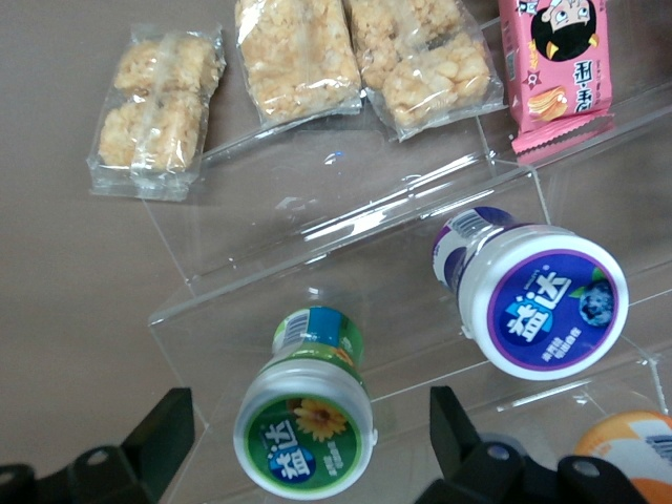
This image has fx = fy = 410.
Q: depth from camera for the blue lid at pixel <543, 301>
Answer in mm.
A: Approx. 138 mm.
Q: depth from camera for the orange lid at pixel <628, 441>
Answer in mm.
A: Approx. 157 mm.
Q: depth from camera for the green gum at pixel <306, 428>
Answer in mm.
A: Approx. 153 mm.
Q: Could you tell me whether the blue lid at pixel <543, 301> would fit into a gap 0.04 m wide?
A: No.
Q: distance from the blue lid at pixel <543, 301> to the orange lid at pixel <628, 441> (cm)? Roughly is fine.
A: Approx. 7 cm.
